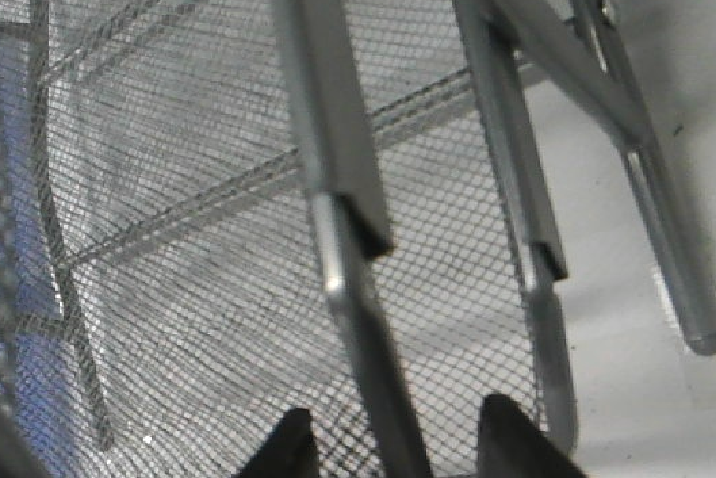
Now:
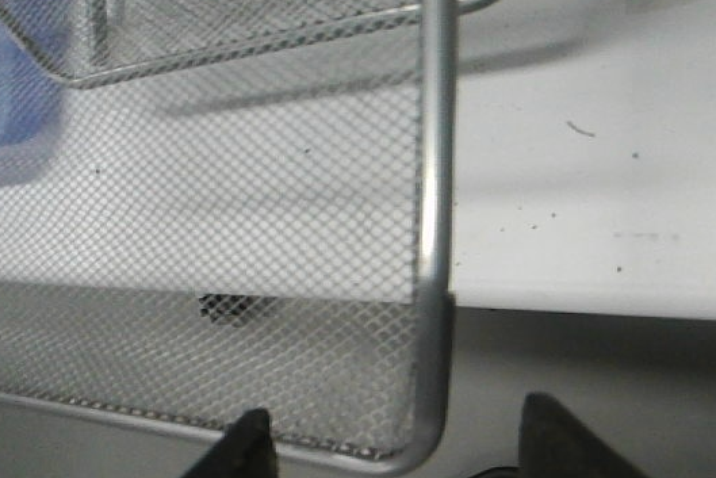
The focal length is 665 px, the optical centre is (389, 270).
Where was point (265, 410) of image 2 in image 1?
on the gripper
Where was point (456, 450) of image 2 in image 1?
out of view
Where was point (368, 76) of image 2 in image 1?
hidden
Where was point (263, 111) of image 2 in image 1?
out of view
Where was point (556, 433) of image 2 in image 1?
on the gripper
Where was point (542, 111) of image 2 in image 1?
out of view
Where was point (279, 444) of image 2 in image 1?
on the gripper
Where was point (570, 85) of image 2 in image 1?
out of view
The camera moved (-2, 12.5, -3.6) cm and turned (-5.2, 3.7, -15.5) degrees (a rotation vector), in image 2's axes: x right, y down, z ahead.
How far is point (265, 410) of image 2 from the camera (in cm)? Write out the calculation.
In image 1: it moves with the camera, so can't triangulate
Depth ~ 11.1 cm
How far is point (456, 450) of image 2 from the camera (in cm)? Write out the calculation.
In image 1: out of view, so can't triangulate
Depth ~ 100.3 cm
